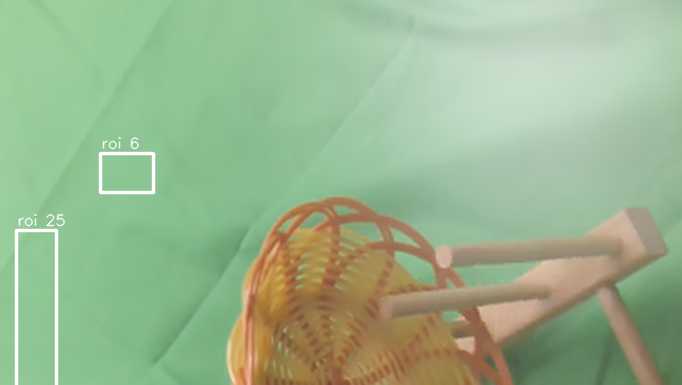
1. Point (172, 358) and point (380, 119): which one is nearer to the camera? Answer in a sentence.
The closer one is point (380, 119).
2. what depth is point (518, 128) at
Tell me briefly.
Depth: 442 millimeters.
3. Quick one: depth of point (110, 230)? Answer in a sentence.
I'd estimate 616 millimeters.
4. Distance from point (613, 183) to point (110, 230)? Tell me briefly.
Approximately 369 millimeters.
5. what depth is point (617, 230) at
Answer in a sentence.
It's roughly 314 millimeters from the lens.
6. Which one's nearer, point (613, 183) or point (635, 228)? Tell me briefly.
point (635, 228)
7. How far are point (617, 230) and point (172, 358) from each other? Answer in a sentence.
It's about 353 millimeters.
